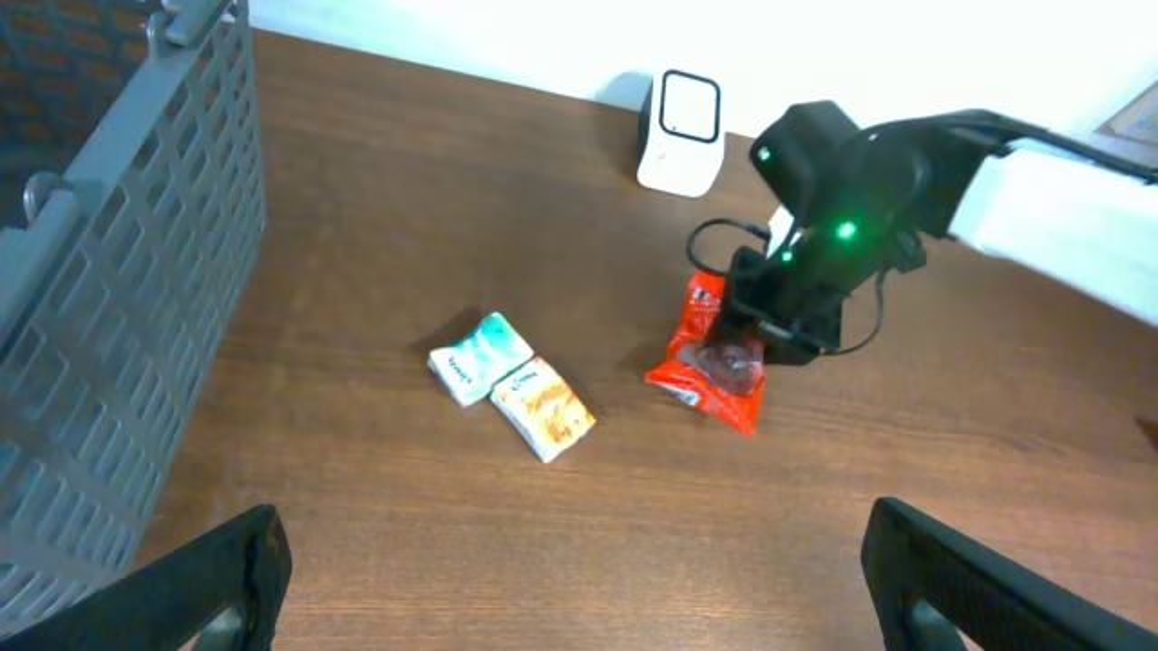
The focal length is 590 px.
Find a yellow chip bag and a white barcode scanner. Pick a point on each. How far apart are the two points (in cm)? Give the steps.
Yellow chip bag: pixel (532, 396), depth ≈ 48.4 cm
White barcode scanner: pixel (681, 134), depth ≈ 64.9 cm
Gap in the image plane ≈ 30.9 cm
Depth gap = 64.9 - 48.4 = 16.5 cm
Total distance = √(gap in the image plane² + depth gap²) = √(30.9² + 16.5²) = 35.0 cm
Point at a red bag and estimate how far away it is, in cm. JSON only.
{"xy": [710, 373], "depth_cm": 51.1}
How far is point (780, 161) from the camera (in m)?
0.421
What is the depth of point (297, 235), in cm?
53.8
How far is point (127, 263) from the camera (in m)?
0.270
